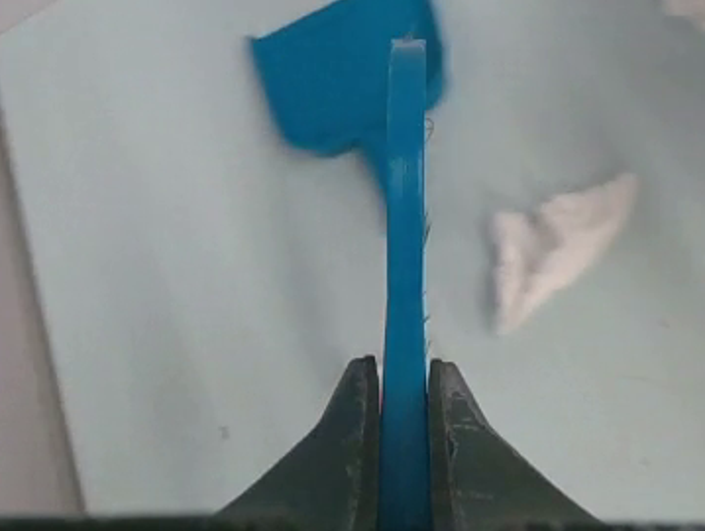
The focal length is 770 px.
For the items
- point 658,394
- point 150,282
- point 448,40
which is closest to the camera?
point 658,394

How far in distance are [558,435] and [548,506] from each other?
1.085 ft

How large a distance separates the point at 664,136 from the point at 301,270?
0.224 metres

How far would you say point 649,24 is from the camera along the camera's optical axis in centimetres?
43.0

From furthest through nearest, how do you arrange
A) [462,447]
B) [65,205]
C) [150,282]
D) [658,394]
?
[65,205]
[150,282]
[658,394]
[462,447]

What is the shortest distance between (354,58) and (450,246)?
144 mm

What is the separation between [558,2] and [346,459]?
0.423m

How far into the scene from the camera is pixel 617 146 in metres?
0.418

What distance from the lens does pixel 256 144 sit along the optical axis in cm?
50.8

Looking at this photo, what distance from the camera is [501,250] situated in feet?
1.400

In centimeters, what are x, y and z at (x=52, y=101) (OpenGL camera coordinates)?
(-22.0, 12.1, -58.5)

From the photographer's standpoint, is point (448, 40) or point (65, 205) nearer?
point (448, 40)

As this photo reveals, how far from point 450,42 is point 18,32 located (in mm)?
352

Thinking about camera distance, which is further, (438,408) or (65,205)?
(65,205)

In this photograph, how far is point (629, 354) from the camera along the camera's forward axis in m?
0.387

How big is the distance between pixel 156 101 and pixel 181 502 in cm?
27.1

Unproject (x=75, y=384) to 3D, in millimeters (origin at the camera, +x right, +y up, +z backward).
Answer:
(-178, -77, -512)

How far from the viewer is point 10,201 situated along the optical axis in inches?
24.25

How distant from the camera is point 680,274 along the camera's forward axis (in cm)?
38.8

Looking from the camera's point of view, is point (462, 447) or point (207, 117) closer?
point (462, 447)

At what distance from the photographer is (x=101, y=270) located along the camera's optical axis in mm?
528

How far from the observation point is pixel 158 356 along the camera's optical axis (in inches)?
19.42

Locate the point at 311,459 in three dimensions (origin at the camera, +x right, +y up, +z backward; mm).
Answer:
(-5, -24, -95)
